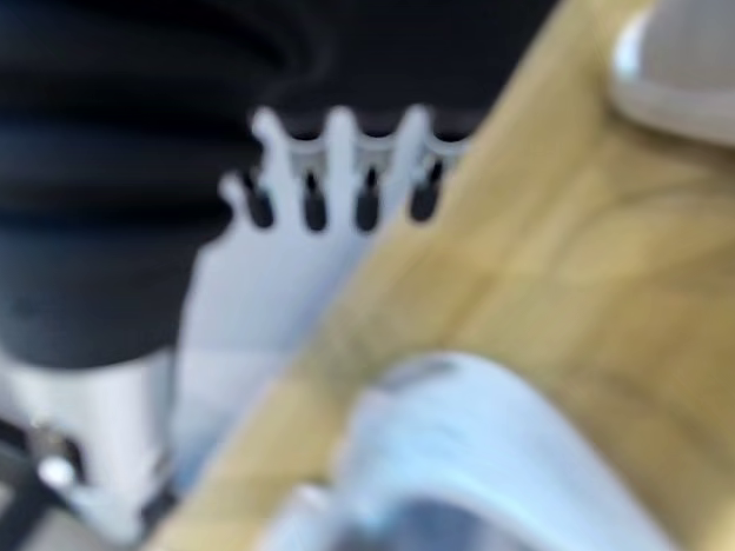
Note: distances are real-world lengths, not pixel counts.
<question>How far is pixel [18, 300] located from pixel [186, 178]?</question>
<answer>2.1 in</answer>
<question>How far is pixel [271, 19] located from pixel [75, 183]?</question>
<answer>1.9 in</answer>
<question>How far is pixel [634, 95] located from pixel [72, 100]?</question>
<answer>10.6 in</answer>
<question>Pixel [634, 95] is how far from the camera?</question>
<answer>8.8 in</answer>
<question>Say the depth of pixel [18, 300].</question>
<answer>3.3 in</answer>
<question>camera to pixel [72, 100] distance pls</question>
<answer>2.4 in</answer>
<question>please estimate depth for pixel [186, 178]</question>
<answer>2.8 in</answer>
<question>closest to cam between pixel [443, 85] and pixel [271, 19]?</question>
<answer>pixel [271, 19]</answer>
